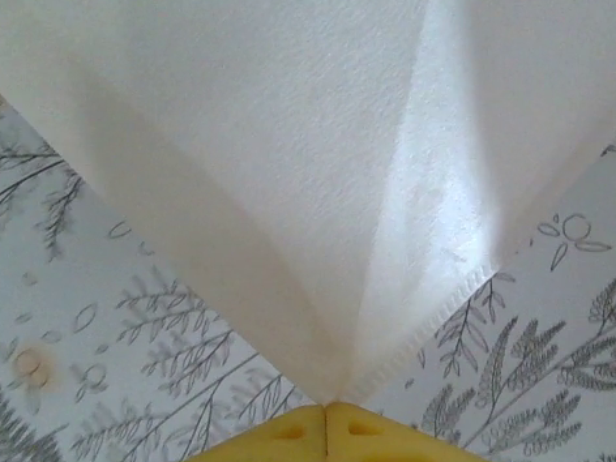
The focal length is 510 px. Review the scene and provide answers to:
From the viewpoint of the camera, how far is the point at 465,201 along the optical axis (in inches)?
5.99

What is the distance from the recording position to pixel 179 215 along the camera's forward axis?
0.160 meters

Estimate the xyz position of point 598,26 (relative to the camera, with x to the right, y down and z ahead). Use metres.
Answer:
(0.089, -0.063, 0.154)

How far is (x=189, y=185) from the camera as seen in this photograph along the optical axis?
0.523 ft

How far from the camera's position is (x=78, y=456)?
0.163 metres

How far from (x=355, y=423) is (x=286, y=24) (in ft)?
0.402

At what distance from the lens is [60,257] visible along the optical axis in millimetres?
172

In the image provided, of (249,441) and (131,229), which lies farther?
(131,229)

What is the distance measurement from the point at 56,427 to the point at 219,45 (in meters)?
0.133

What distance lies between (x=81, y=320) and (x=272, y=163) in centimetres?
8.2

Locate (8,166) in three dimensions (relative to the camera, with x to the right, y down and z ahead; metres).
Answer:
(-0.104, -0.023, 0.179)

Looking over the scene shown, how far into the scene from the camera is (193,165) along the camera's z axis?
0.159 metres

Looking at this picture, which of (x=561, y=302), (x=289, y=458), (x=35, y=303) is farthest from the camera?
(x=35, y=303)

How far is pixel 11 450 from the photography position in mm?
166

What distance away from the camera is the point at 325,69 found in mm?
156

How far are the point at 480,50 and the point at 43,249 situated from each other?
156 mm

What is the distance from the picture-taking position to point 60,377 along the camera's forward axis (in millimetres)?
167

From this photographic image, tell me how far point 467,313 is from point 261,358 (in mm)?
65

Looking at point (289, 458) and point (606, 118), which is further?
point (606, 118)

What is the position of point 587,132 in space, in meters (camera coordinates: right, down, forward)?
(0.086, -0.030, 0.154)

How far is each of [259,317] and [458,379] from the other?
0.206 feet

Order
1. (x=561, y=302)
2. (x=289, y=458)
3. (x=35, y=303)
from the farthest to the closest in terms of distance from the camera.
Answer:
(x=35, y=303), (x=561, y=302), (x=289, y=458)

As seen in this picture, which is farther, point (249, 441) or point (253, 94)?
point (253, 94)
